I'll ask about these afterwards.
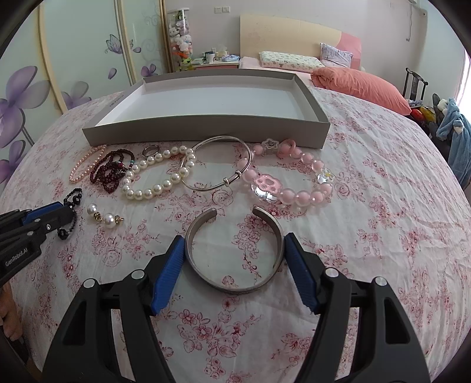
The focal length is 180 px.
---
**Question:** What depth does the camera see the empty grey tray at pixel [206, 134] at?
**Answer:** ~7.3 inches

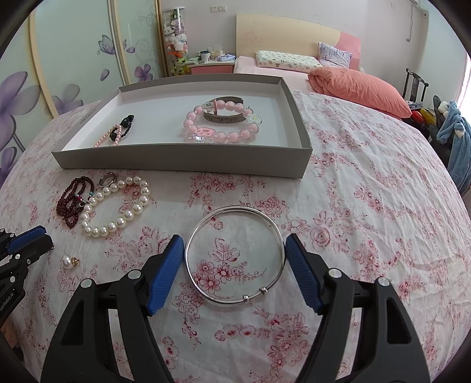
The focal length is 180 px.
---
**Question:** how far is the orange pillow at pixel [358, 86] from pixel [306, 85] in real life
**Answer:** ~17.4 inches

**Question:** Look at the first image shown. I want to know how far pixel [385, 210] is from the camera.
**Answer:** ~5.3 inches

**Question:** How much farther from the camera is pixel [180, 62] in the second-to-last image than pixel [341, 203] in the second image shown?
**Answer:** 58.9 inches

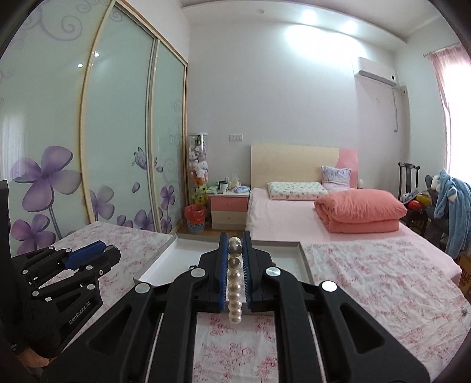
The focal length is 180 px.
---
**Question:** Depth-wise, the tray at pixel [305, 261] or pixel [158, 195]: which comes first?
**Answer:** the tray at pixel [305, 261]

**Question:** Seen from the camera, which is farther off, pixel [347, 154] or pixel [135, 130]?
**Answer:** pixel [347, 154]

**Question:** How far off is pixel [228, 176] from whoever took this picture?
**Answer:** ~94.5 inches

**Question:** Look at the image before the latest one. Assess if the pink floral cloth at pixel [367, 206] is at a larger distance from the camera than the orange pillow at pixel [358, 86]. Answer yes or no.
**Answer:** no

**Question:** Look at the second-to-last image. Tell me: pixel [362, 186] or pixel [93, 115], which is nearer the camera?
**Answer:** pixel [362, 186]

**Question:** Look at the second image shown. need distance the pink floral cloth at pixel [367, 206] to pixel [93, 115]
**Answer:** ~16.3 inches

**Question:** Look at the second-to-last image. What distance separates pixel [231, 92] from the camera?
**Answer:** ~10.8 inches

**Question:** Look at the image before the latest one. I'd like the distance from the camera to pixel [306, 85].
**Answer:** ~44.0 inches

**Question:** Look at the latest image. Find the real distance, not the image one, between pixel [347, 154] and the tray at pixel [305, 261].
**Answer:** ~90.3 inches

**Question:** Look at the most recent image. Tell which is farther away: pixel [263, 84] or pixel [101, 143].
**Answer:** pixel [263, 84]

